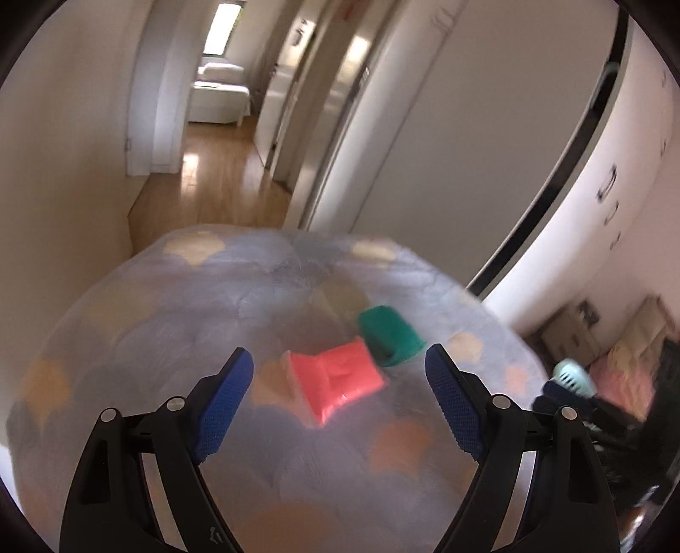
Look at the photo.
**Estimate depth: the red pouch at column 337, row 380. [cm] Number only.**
16.6

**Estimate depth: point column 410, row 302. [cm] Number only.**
27.9

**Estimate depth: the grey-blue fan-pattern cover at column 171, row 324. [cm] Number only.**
16.3

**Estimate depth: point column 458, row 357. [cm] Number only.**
25.1

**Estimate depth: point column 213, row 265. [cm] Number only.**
21.3

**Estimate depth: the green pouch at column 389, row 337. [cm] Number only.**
20.5

